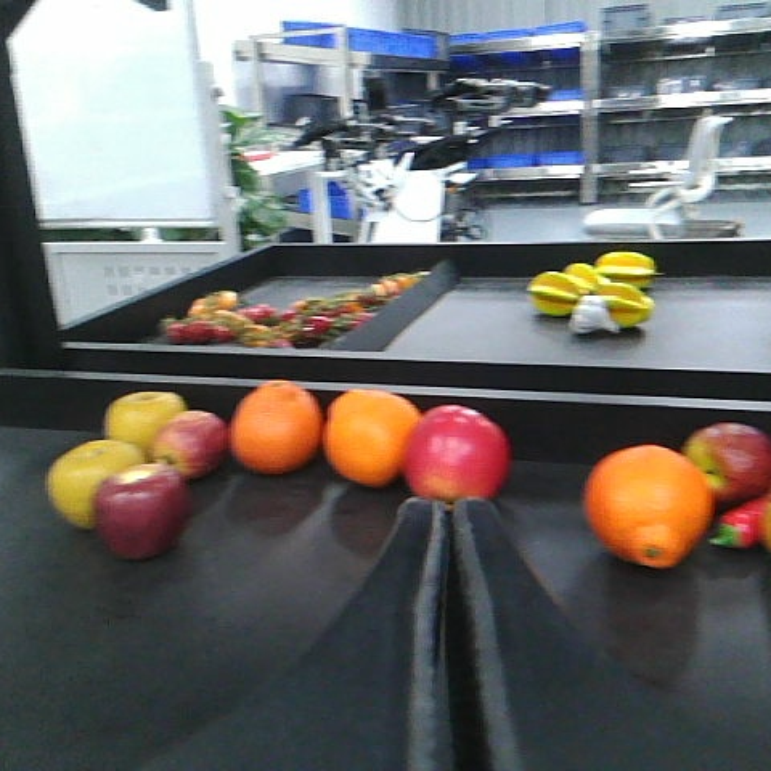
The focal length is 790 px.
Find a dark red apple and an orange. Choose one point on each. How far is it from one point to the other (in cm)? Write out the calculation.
Dark red apple: at (458, 450), depth: about 69.0 cm
Orange: at (648, 497), depth: about 59.7 cm
Offset in the image plane: about 14.2 cm
Depth offset = 69.0 - 59.7 = 9.3 cm
Distance = sqrt(offset in the image plane^2 + depth offset^2) = sqrt(14.2^2 + 9.3^2) = 17.0 cm
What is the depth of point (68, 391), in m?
0.963
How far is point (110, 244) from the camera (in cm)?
173.5
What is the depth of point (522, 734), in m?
0.062
